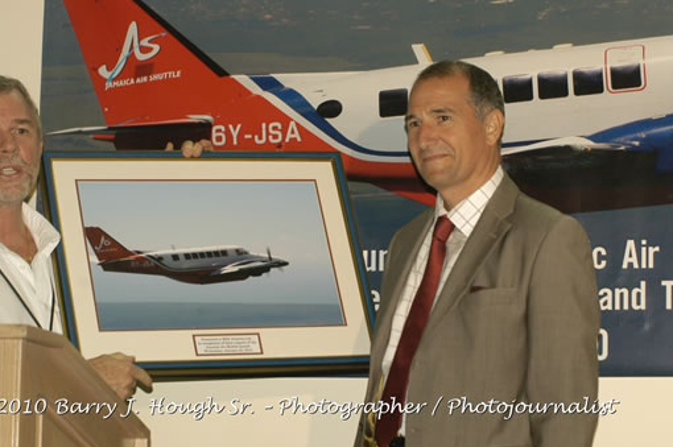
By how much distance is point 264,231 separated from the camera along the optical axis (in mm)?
3288

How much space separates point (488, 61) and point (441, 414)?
61.3 inches

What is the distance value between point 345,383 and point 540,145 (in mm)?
1125

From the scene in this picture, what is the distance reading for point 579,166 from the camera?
11.3 feet

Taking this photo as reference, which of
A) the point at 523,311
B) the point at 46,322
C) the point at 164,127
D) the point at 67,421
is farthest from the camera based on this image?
the point at 164,127

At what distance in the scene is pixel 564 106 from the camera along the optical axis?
3.46 metres

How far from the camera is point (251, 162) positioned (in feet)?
10.9

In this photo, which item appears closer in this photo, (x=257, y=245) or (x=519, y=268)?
(x=519, y=268)

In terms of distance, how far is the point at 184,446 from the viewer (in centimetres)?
354

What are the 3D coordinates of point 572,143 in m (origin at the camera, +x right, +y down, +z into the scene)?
(0.85, -0.29, 3.45)

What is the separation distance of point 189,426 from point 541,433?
1.60m

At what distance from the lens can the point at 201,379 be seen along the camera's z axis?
3180 millimetres

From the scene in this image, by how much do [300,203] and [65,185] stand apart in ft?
2.69

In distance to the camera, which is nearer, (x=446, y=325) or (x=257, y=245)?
(x=446, y=325)

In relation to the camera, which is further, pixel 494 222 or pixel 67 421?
pixel 494 222

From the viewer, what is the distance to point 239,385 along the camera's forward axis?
11.7 feet

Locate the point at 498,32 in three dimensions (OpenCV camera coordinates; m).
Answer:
(0.60, -0.71, 3.57)

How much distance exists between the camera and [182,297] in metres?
3.24

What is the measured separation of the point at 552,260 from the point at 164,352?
4.56 ft

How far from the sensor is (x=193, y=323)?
322 cm

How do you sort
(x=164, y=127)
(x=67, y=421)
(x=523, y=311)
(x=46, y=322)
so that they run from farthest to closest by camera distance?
(x=164, y=127) > (x=46, y=322) > (x=523, y=311) > (x=67, y=421)

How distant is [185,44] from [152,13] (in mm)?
186

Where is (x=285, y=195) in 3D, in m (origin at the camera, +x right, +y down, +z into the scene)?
(-0.18, -0.10, 3.30)
